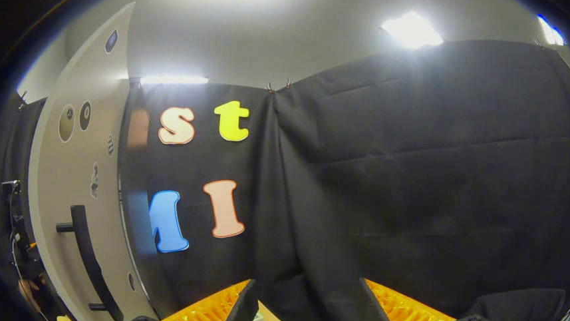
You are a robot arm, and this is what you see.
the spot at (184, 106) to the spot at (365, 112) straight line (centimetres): 82.6
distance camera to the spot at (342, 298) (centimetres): 67.4
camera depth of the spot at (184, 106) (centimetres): 94.8
